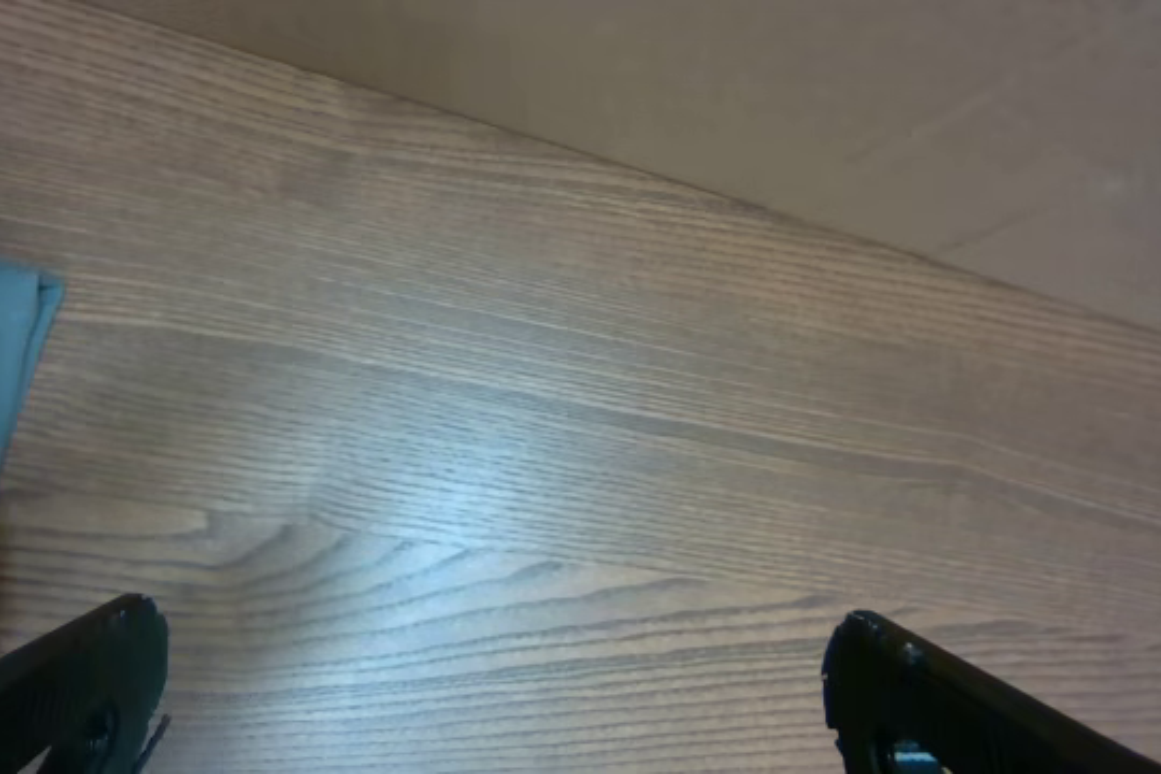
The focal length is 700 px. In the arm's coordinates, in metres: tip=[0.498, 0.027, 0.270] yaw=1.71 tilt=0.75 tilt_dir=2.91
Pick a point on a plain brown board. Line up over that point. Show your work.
Plain brown board: at (955, 127)
Going straight down, the gripper lands at: (322, 573)
Offset right in the picture ≈ 0.307 m
Offset up in the picture ≈ 0.235 m
Picture right, in the arm's axes = (cos(yaw), sin(yaw)) = (cos(1.71), sin(1.71)) = (-0.139, 0.990)
Picture up, in the arm's axes = (-sin(yaw), cos(yaw)) = (-0.990, -0.139)
Move = offset right × picture right + offset up × picture up = 0.307 × (-0.139, 0.990) + 0.235 × (-0.990, -0.139) = (-0.275, 0.271) m
Goal = tip + move = (0.498, 0.027) + (-0.275, 0.271) = (0.223, 0.298) m
Distance to move = √((-0.275)² + 0.271²) = 0.386 m
Already lined up (within 0.02 m)? 0.386 ≥ 0.02, so no
